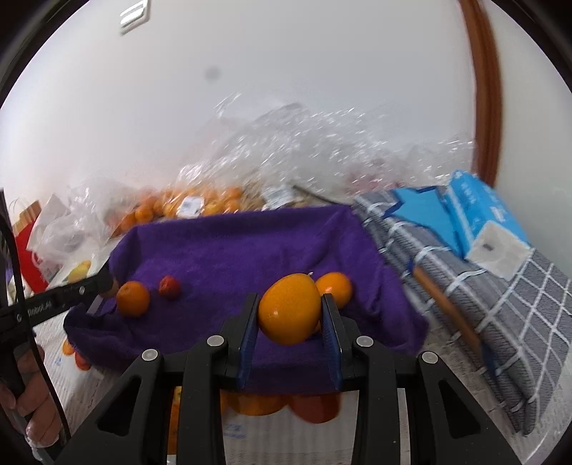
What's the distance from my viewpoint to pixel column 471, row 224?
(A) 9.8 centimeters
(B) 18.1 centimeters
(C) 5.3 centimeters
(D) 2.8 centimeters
B
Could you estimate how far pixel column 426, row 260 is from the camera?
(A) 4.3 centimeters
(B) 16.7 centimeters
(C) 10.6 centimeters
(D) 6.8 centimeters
B
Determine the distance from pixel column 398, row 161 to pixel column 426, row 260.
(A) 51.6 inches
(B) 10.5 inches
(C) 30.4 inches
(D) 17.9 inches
B
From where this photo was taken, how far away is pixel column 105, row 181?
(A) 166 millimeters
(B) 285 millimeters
B
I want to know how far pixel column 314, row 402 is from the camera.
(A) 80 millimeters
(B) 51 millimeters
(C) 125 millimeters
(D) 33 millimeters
C
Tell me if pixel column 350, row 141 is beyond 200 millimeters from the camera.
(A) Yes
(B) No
A
